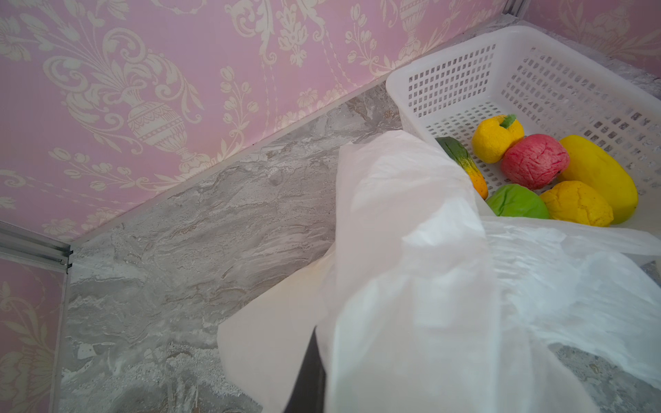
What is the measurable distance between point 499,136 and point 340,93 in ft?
1.11

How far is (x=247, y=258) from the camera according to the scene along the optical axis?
1.270ft

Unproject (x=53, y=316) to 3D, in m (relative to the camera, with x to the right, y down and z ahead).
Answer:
(-0.487, 0.189, 0.411)

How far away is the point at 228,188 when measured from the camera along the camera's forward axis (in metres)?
0.47

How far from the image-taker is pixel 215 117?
45.3 cm

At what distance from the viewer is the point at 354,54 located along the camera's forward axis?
499 millimetres

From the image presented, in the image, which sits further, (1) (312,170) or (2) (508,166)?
(1) (312,170)

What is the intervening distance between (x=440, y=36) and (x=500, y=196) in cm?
47.4

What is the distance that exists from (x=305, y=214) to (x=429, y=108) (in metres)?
0.29

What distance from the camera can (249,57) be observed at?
0.41 m

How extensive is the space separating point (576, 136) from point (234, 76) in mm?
545

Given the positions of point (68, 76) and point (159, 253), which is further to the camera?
point (159, 253)

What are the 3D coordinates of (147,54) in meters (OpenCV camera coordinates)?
(-0.266, -0.204, 0.342)

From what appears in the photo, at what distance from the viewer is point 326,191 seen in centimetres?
42.5

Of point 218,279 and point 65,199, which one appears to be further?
point 65,199

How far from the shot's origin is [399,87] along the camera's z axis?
384mm

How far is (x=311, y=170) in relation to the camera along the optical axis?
1.490 ft
